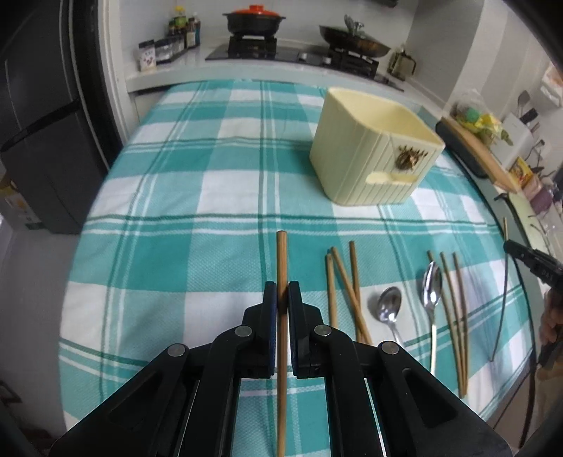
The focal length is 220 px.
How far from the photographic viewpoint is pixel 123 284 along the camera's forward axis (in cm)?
19.0

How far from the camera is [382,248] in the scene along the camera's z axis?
0.264 m

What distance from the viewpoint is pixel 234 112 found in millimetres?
407

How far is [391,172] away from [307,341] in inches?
9.97

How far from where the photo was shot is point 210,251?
0.229 metres

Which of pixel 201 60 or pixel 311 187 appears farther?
pixel 201 60

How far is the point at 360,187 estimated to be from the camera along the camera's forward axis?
10.35 inches

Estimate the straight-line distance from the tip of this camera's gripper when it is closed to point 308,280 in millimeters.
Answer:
104

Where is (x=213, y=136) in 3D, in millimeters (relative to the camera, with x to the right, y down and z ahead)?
(-119, -173, 349)

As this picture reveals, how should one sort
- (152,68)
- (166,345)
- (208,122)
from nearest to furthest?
(166,345) → (208,122) → (152,68)

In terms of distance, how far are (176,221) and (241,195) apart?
3.56 inches

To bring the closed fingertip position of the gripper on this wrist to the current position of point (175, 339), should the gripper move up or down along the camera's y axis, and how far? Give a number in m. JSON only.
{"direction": "down", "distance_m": 0.067}

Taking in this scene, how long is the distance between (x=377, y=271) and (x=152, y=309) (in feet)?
0.843

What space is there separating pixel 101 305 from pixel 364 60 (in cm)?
109.2

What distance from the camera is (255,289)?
214 mm

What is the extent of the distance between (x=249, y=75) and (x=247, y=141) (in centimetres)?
34.7

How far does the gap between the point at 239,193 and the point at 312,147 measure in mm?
140

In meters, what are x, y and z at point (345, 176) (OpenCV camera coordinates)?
(0.082, -0.070, 0.255)

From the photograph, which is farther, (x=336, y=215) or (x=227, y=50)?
(x=227, y=50)

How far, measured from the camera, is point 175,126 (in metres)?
0.362

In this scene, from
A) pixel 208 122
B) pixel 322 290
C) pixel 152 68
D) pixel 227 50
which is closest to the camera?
pixel 322 290

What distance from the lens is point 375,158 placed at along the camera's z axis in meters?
0.222

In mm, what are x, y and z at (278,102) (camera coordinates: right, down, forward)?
(-2, -318, 461)

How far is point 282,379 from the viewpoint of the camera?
0.117m

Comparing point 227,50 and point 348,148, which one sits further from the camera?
point 227,50

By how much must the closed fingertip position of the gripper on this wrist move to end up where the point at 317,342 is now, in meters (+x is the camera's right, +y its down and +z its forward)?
(0.013, 0.003, -0.063)

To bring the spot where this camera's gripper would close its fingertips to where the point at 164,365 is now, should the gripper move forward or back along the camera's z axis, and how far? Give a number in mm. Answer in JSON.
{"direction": "back", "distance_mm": 81}
